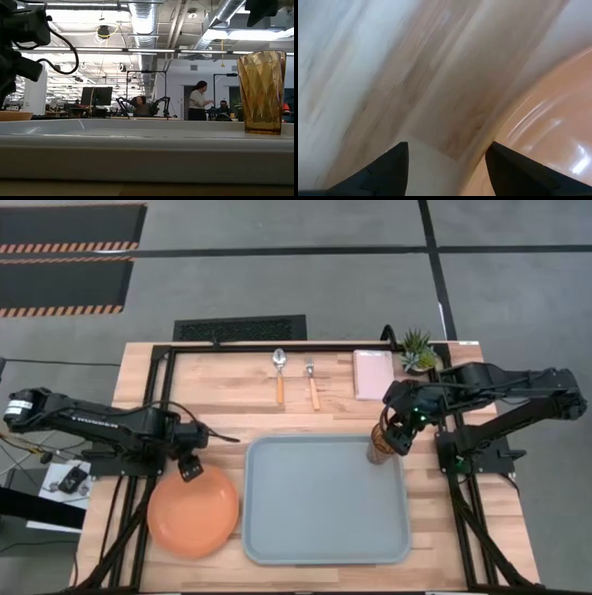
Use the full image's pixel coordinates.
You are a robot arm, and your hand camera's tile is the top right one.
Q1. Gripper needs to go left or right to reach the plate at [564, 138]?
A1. Right

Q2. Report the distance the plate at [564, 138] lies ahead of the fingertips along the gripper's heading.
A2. About 2.9 cm

